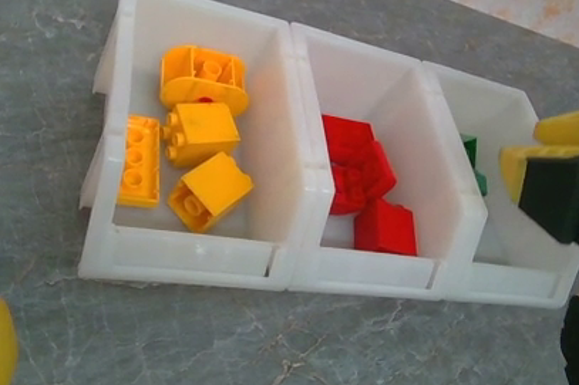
Looking at a transparency of this image from its reverse side, is the small orange-yellow studded plastic brick at (140, 165) to the right or left? -> Right
Would you need to add to the small orange-yellow studded plastic brick at (140, 165)'s x-coordinate to reach the centre's x? -> Yes
